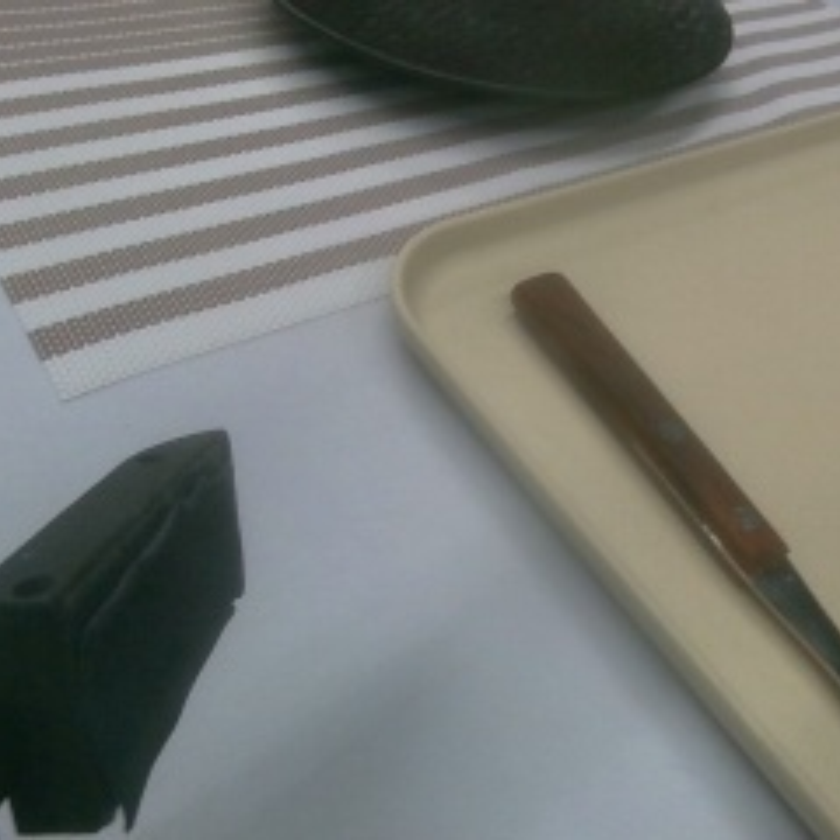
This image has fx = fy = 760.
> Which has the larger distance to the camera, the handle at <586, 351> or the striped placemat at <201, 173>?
The striped placemat.
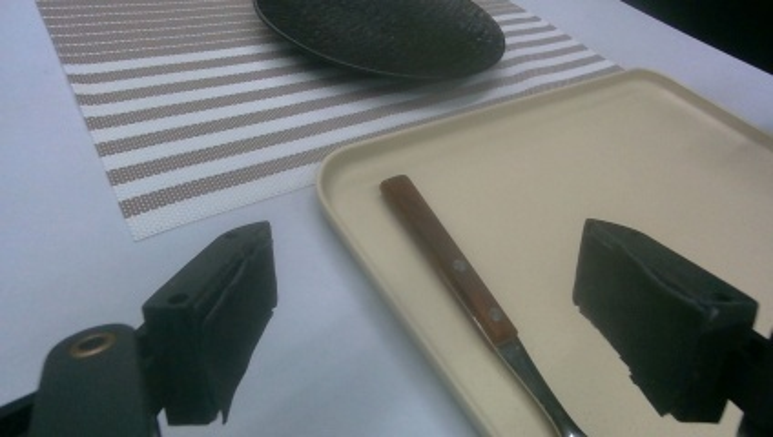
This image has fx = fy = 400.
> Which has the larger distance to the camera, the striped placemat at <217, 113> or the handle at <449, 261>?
The striped placemat.
